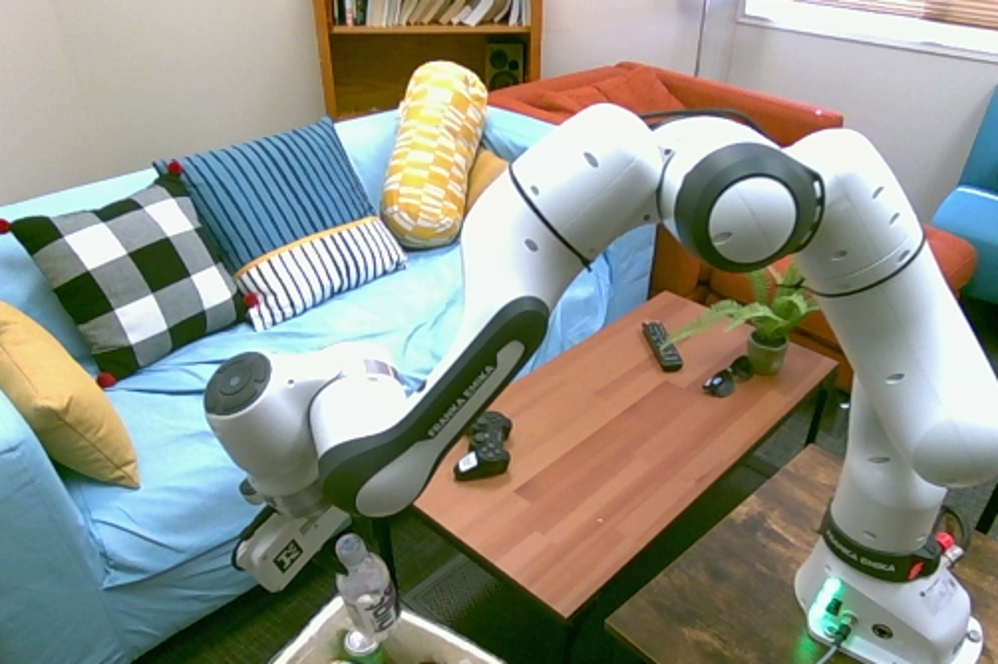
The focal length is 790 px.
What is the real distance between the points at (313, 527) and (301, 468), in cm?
11.7
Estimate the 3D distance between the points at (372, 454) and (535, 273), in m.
0.207
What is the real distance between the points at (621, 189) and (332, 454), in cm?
33.3
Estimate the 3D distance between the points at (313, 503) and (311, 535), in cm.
7.3
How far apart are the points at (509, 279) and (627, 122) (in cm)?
16.0
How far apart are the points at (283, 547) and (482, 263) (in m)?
0.384
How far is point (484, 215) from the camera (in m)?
0.677
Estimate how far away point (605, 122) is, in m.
0.644
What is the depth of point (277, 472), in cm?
74.6
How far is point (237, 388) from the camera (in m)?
0.700
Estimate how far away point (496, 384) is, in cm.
68.7
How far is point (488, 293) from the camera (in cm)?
66.2
